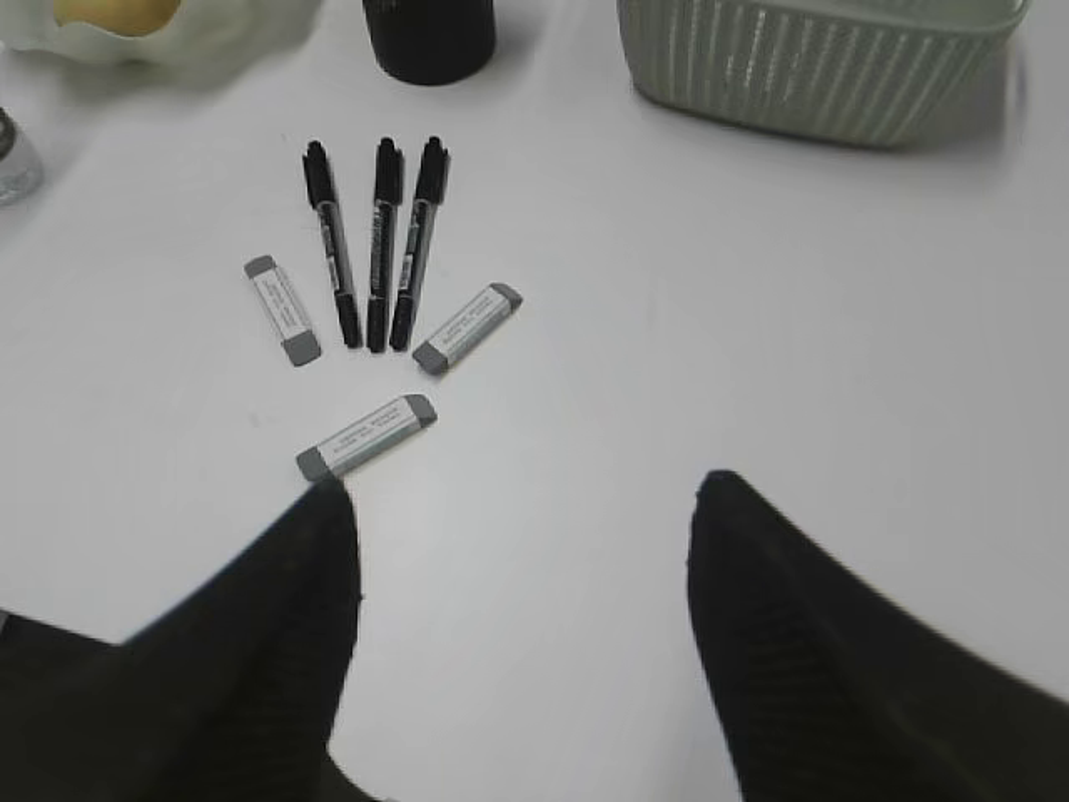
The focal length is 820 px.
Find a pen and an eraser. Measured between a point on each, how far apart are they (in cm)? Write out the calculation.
Pen: pixel (318, 167), depth ≈ 43.8 cm
Eraser: pixel (485, 313), depth ≈ 38.7 cm
Gap across the image ≈ 12.3 cm
Depth gap = 43.8 − 38.7 = 5.1 cm
Straight-line distance = √(gap across the image² + depth gap²) = √(12.3² + 5.1²) = 13.3 cm
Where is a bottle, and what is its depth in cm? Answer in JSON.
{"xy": [20, 162], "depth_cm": 43.2}
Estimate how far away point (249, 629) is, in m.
0.079
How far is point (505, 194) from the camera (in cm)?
43.7
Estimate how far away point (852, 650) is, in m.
0.076
